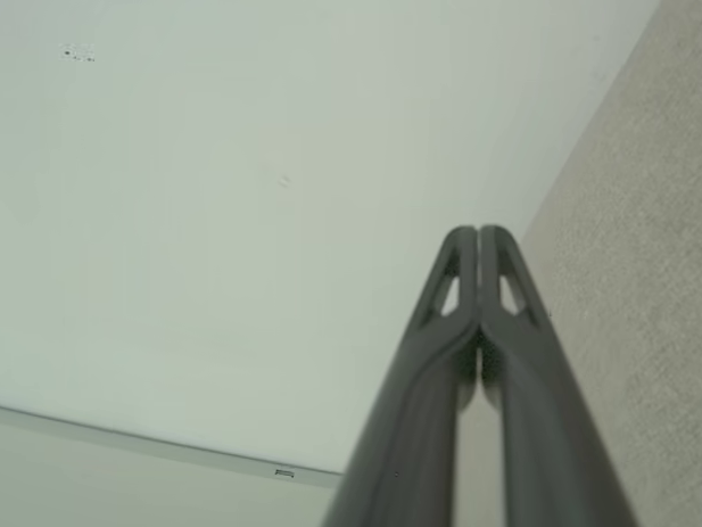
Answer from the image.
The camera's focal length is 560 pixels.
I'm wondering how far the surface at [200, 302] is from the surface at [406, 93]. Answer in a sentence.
The distance separating the surface at [406, 93] and the surface at [200, 302] is roughly 48.7 cm.
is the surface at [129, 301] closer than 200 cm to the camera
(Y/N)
Y
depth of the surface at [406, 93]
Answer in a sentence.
By my estimate, the surface at [406, 93] is 63.3 cm from the camera.
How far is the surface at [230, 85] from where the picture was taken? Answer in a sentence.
The surface at [230, 85] appears at a camera distance of 68.0 cm.
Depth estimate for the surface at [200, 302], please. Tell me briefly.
The depth of the surface at [200, 302] is 93.3 cm.
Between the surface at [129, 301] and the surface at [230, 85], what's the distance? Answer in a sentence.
The segment joining the surface at [129, 301] and the surface at [230, 85] has a length of 42.9 cm.
